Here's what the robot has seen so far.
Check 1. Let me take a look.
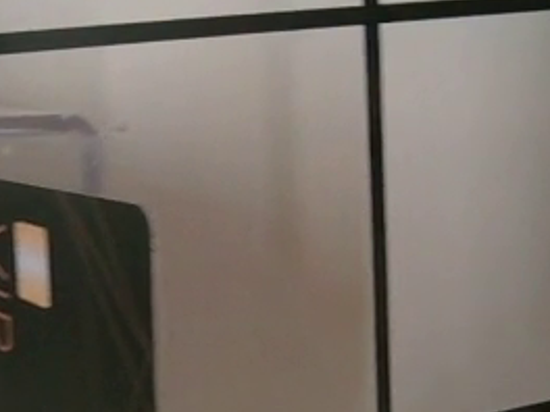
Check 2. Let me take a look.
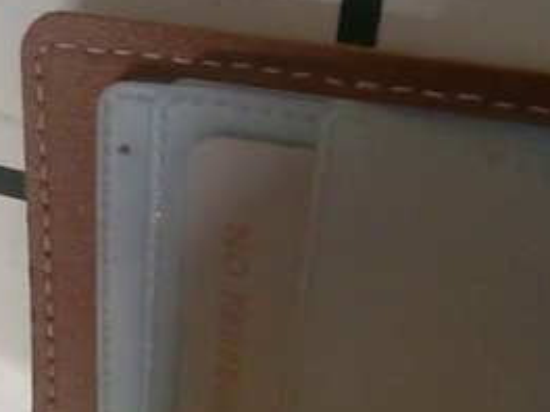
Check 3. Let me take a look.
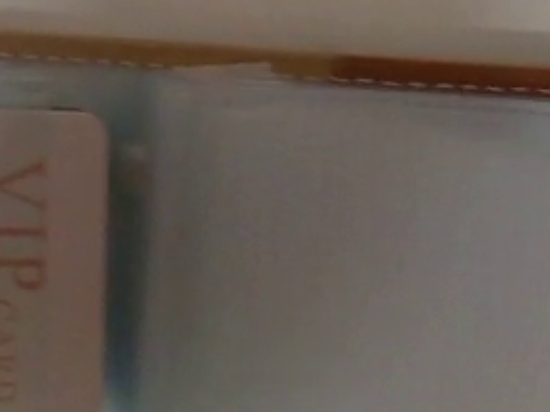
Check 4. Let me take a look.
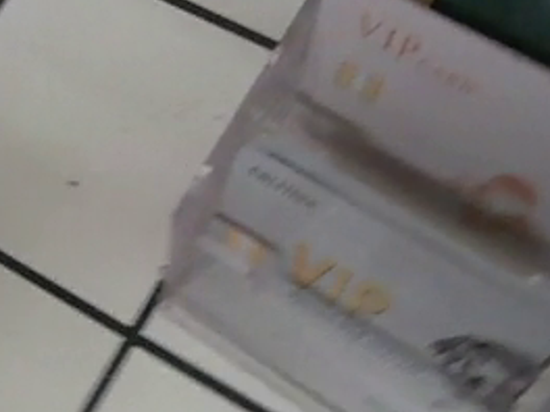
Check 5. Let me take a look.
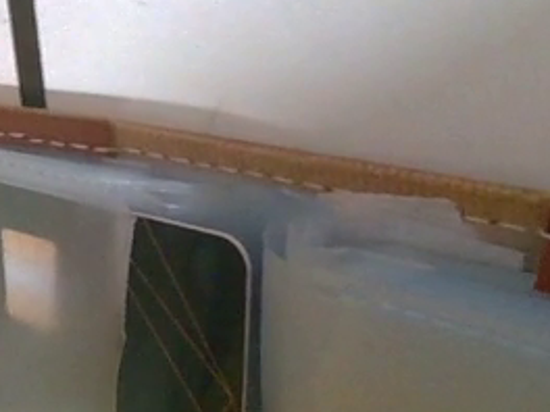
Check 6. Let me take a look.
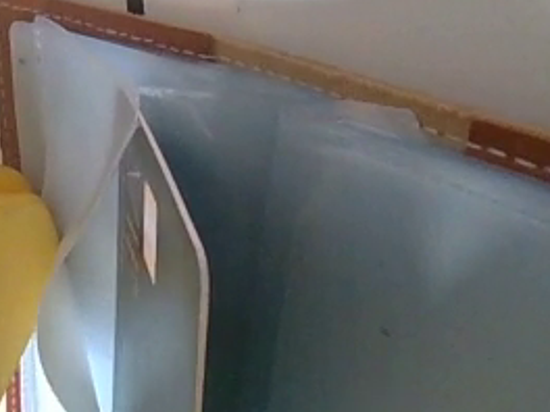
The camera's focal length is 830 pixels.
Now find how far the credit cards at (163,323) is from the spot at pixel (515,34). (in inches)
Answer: 2.5 inches.
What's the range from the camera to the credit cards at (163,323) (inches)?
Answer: 4.8 inches.
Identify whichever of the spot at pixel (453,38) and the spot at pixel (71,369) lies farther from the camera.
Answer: The spot at pixel (71,369).
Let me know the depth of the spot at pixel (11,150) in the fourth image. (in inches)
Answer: 10.2 inches.
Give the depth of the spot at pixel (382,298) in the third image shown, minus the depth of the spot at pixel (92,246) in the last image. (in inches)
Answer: -1.6 inches.
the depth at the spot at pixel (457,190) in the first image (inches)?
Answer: 7.7 inches.
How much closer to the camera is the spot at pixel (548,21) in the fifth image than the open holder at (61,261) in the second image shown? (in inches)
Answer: 1.0 inches.
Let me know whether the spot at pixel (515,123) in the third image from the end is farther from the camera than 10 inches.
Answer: No.
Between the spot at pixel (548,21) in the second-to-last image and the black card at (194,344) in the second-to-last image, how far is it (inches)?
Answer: 1.7 inches.
